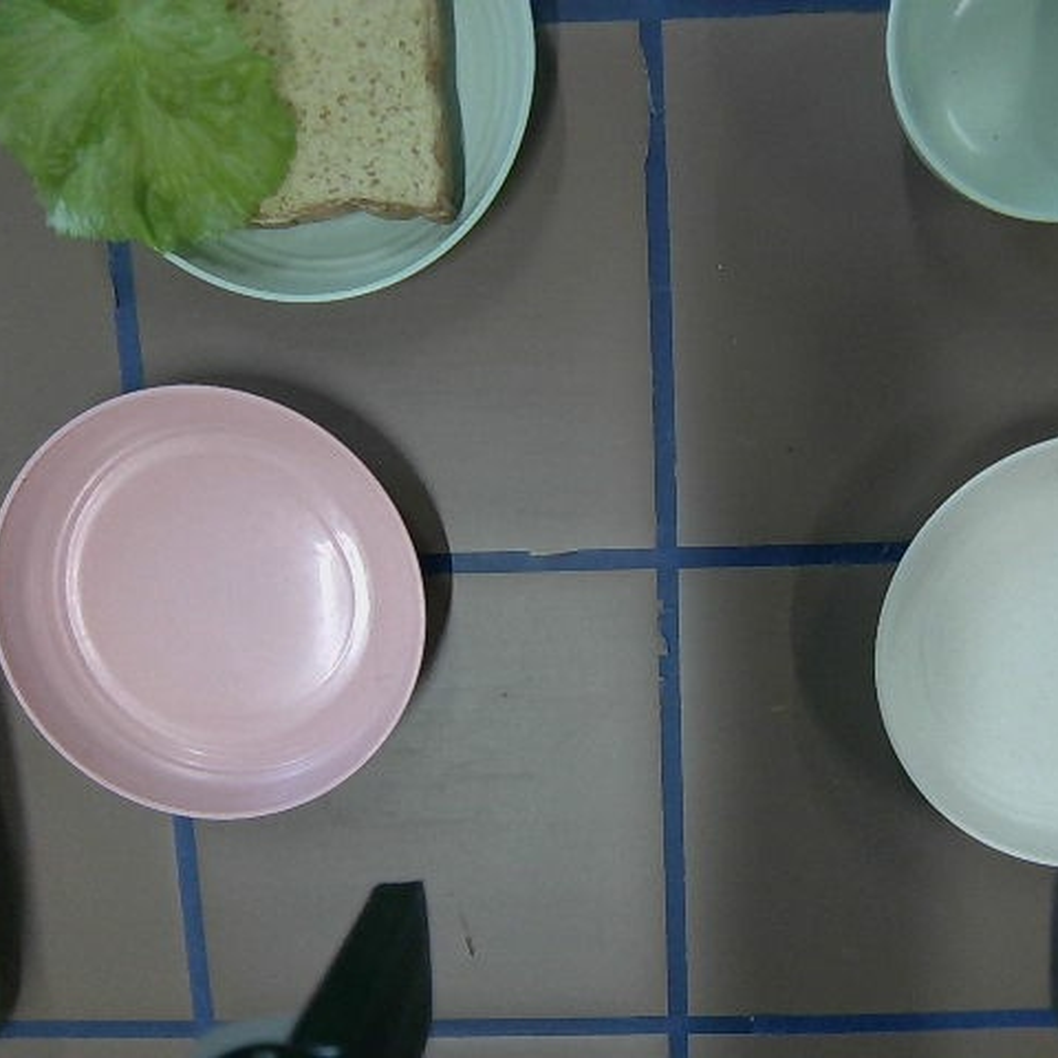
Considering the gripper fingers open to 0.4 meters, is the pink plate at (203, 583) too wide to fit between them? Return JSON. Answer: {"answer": false}
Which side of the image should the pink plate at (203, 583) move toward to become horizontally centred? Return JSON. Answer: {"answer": "right"}
